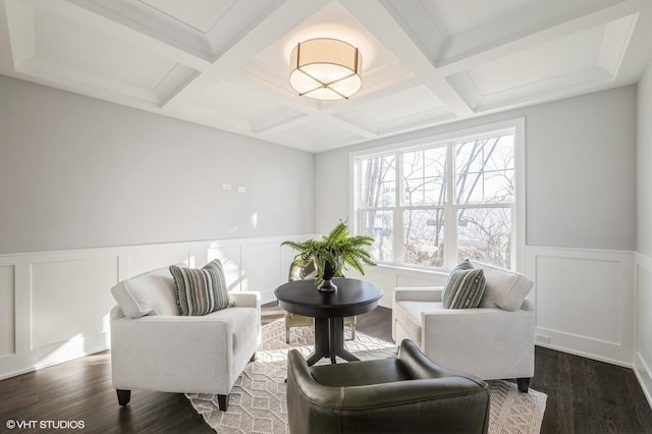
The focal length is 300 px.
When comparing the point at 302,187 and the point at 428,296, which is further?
the point at 302,187

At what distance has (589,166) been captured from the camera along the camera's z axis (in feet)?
9.10

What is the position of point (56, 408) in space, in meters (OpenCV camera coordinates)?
(-1.85, 1.31, 2.03)

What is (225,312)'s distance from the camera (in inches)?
97.8

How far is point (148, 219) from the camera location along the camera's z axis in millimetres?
3318

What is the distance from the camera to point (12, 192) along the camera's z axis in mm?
2510

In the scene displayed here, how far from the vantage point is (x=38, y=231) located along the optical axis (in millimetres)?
2621

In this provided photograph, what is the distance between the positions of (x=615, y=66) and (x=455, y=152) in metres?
1.61

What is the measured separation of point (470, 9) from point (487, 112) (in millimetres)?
1684

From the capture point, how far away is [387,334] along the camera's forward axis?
10.7ft

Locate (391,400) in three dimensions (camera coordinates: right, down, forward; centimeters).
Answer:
(19, 54, 87)

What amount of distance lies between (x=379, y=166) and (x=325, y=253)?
2629 millimetres

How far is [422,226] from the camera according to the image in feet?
13.4

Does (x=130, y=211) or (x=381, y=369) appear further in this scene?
(x=130, y=211)

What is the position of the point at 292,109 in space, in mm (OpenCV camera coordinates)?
(-391, -1271, 3496)

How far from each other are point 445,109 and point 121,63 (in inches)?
129

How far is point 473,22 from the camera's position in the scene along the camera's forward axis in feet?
6.57

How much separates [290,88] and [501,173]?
2.54m

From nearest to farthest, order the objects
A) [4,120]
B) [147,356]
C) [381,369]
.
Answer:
[381,369] → [147,356] → [4,120]

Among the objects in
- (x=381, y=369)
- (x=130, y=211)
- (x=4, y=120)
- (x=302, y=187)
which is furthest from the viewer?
(x=302, y=187)

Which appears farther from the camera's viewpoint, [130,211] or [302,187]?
[302,187]

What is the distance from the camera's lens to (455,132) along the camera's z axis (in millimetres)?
3633

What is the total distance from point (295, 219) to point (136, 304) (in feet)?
10.5
